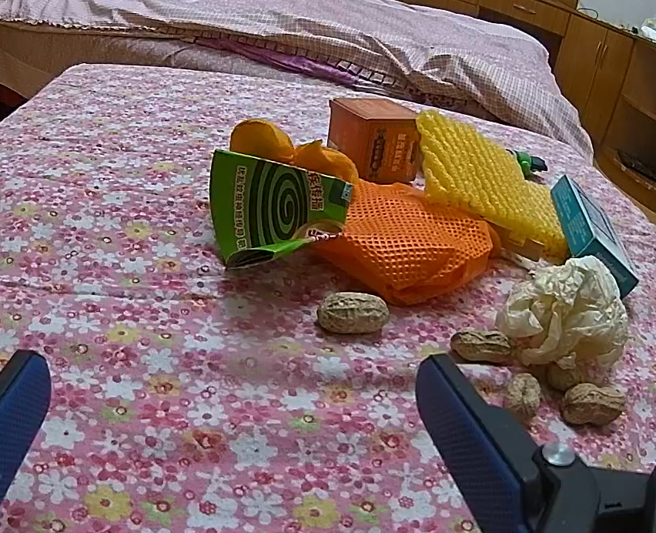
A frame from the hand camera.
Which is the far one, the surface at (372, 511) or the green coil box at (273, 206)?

The green coil box at (273, 206)

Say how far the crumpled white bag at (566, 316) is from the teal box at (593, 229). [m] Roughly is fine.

Approx. 0.09m

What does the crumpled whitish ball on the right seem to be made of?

It seems to be made of thin paper or tissue.

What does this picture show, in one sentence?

A gripper reaches over a flowery pink cloth holding peanuts, small boxes, crumpled paper and orange and yellow packing materials, with a bed behind.

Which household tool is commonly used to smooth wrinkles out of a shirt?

A clothes iron

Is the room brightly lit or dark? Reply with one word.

Bright

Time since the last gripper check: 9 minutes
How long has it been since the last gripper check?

9 minutes

